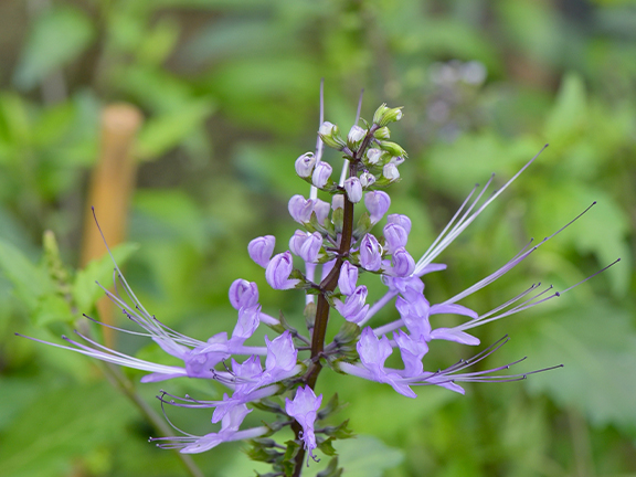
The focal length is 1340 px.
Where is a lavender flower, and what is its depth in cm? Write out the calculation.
Location: (328, 296)
Endpoints: (142, 380), (549, 239)
Size in pixels = sqrt((549 - 142)**2 + (380 - 239)**2) = 431 px
True size ~ 8.3 cm
Distance from the camera = focal length * true size / size in pixels = 1340 * 8.3 / 431 = 25.8 cm
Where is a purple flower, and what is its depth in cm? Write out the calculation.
Location: (305, 413)
Endpoints: (300, 385), (310, 453)
Size in pixels = sqrt((310 - 300)**2 + (453 - 385)**2) = 69 px
True size ~ 1.3 cm
Distance from the camera = focal length * true size / size in pixels = 1340 * 1.3 / 69 = 25.2 cm
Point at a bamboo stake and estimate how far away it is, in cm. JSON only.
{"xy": [92, 248], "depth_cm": 47.2}
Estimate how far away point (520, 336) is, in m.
0.46
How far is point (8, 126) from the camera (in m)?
0.54
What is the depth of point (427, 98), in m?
0.53
